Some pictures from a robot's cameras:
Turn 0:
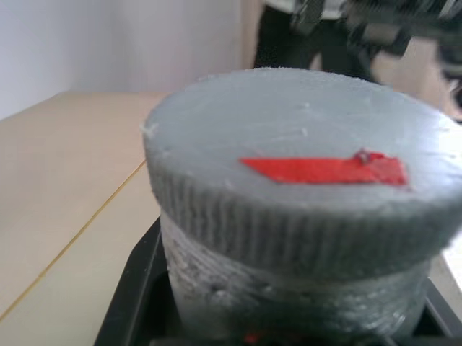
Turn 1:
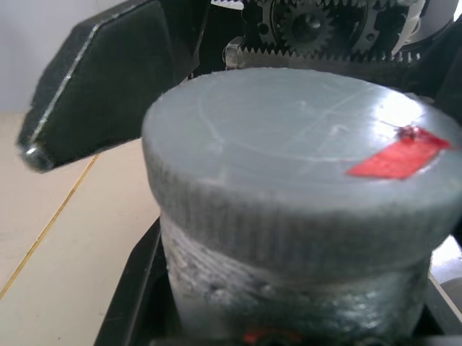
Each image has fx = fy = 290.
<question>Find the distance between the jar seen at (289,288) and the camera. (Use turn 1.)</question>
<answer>53 millimeters</answer>
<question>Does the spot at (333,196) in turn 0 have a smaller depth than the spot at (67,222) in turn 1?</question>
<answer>yes</answer>
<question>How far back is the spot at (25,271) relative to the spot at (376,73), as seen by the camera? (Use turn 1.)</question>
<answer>185 millimeters</answer>
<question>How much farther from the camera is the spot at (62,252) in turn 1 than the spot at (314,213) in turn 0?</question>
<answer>244 millimeters</answer>
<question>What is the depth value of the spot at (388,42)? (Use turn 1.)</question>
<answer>81 millimeters</answer>
